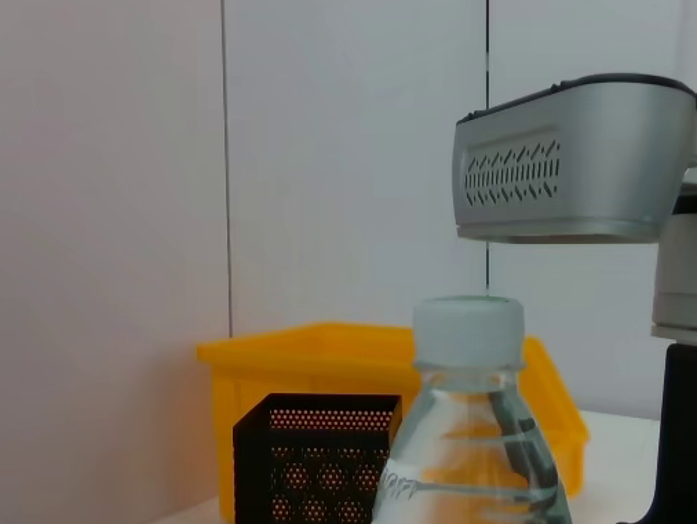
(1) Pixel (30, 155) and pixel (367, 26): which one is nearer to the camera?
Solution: pixel (30, 155)
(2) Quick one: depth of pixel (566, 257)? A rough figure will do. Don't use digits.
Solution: eighty-eight centimetres
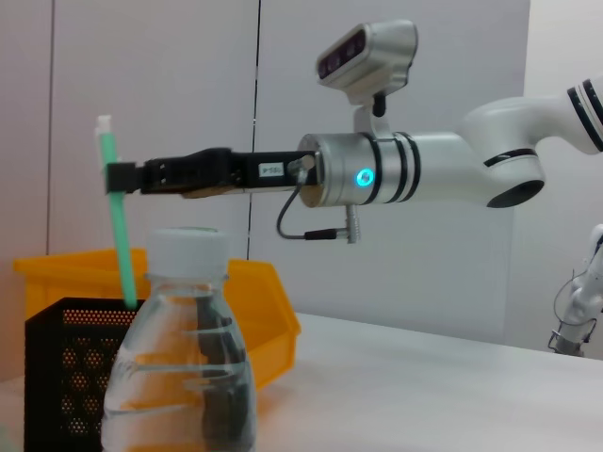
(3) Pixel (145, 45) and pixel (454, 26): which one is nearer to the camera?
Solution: pixel (145, 45)
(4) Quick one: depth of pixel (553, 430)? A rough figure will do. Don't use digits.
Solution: forty-nine centimetres
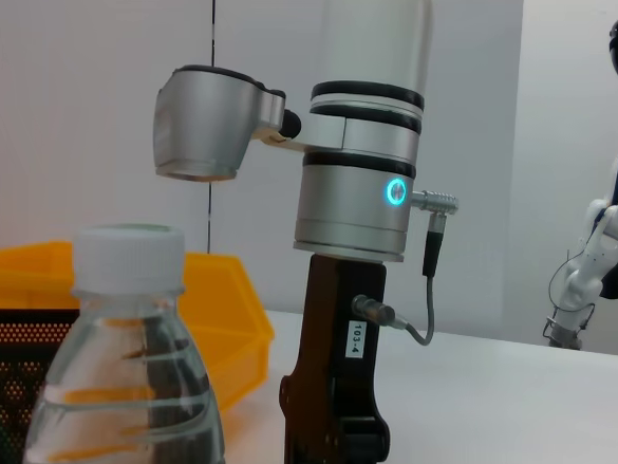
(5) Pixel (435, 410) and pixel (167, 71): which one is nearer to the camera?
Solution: pixel (435, 410)
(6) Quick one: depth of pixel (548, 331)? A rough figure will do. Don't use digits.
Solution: one hundred ninety-seven centimetres
